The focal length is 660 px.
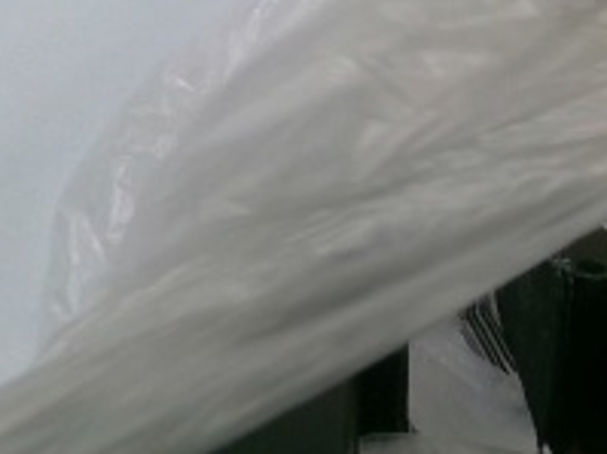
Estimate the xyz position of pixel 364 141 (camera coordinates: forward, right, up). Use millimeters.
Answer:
(96, 9, 12)

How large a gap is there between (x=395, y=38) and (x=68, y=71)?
5.8cm

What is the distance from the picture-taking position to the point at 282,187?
0.09m

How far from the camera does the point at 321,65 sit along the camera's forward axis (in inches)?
3.96

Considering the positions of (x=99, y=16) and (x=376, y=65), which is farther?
(x=99, y=16)

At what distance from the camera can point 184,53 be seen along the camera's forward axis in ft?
0.35

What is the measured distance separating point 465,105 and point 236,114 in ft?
0.11

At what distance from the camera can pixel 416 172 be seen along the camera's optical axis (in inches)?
3.76

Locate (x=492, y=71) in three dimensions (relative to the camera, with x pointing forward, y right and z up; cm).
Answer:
(10.0, 2.9, 2.4)

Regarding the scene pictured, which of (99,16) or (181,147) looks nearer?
(181,147)

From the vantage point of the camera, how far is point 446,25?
0.336 feet

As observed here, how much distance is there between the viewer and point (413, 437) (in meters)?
0.09

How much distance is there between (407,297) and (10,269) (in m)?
0.06

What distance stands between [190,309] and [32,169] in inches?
1.80

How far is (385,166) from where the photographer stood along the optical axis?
95 mm

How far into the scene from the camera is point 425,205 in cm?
9.2

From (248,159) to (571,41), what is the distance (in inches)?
2.21

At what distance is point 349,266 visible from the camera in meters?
0.09

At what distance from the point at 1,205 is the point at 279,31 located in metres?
0.05

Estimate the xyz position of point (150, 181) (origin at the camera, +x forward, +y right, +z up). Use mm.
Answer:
(96, -21, 6)
